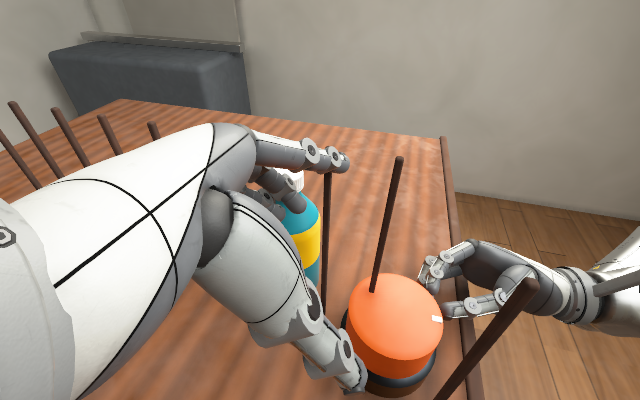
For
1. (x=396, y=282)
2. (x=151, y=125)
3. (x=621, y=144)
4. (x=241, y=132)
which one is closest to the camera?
(x=241, y=132)

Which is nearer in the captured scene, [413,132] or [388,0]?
[388,0]

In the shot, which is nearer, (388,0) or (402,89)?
(388,0)

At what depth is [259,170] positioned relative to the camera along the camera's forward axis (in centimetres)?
18.9

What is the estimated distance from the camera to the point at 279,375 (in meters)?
0.313

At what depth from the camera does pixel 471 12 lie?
132.4 centimetres

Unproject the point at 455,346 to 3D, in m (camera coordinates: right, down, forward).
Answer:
(0.158, 0.171, 0.339)

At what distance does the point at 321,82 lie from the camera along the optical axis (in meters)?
1.696

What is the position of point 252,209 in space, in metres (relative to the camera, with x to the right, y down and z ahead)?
(-0.021, 0.003, 0.090)

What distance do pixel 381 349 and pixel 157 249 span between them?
0.249 metres

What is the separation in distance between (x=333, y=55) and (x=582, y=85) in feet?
3.979

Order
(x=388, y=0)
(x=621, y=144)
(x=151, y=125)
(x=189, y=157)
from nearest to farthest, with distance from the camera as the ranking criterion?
(x=189, y=157)
(x=151, y=125)
(x=388, y=0)
(x=621, y=144)

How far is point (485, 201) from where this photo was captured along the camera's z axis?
71.86 inches

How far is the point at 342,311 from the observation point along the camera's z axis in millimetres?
372

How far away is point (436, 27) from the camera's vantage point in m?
1.392

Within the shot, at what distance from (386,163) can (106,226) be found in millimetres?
629

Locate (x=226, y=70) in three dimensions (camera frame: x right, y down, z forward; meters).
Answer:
(-0.477, -0.661, 1.488)

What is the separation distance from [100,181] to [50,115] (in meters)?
2.266

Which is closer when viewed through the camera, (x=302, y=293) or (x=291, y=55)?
(x=302, y=293)

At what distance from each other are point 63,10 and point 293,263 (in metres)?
2.392

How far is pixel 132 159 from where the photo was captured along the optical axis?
0.074m

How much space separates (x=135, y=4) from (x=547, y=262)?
2620 mm

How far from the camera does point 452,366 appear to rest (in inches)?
12.70
